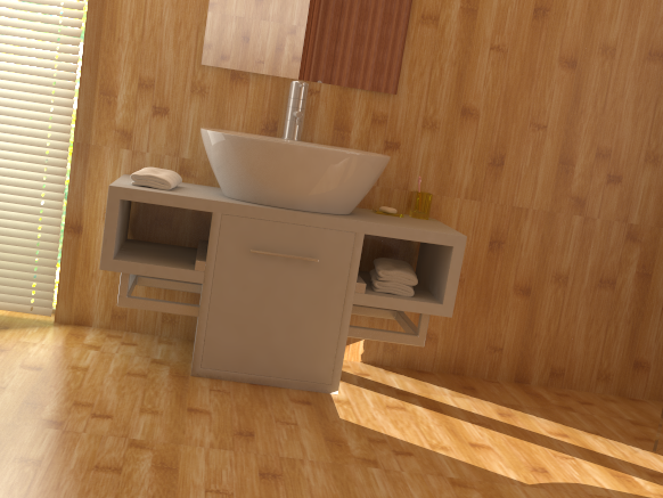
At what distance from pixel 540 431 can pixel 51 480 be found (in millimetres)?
1662

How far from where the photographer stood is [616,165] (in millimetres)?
3780

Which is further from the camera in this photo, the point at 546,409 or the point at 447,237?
the point at 546,409

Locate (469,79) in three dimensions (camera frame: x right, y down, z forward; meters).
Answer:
(0.49, -0.60, 3.68)

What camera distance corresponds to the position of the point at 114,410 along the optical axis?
274 cm

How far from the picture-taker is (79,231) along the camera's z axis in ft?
11.8

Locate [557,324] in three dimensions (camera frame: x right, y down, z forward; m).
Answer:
(0.85, 0.29, 3.84)

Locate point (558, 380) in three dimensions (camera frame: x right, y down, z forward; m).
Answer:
(0.87, 0.50, 3.88)

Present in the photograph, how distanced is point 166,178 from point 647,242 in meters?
1.82

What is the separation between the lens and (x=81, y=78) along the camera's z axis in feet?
11.6

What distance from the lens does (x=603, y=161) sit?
12.4 ft

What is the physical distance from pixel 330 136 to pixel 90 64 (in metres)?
0.88

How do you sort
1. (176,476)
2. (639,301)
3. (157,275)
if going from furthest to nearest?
(639,301) → (157,275) → (176,476)

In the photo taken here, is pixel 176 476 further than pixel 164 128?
No

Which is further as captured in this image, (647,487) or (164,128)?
(164,128)

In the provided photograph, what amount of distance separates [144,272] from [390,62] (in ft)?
3.87

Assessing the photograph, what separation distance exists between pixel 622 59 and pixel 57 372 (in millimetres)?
2256

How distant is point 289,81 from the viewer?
11.8ft

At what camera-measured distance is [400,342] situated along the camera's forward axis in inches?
130

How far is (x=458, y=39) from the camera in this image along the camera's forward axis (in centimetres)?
365

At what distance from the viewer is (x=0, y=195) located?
3.57m

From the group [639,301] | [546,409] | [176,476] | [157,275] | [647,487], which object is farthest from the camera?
[639,301]

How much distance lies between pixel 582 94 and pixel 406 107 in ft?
2.10
